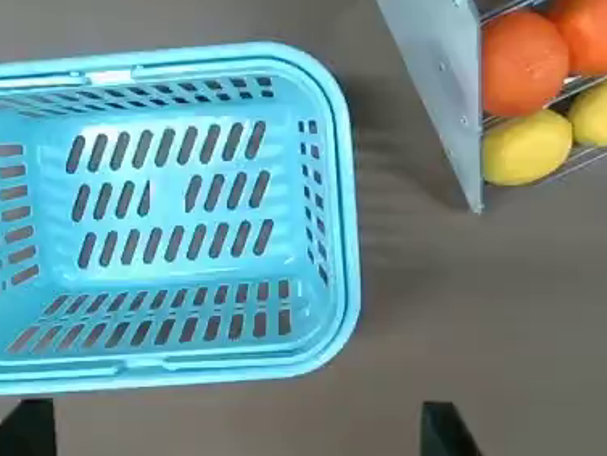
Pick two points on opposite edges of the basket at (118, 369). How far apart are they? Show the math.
Real size: about 23.2 cm
Opposite edges: (110, 54), (136, 387)
Apparent size = sqrt((136 - 110)^2 + (387 - 54)^2) = 334 px
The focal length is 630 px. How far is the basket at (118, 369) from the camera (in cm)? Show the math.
Distance from the camera = focal length * real size / apparent size = 630 * 23.2 / 334 = 43.8 cm
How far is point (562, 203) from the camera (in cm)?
60.3
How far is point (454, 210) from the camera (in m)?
0.606
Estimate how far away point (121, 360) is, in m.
0.457
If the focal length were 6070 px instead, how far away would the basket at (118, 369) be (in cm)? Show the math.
Distance from the camera = focal length * real size / apparent size = 6070 * 23.2 / 334 = 421.6 cm
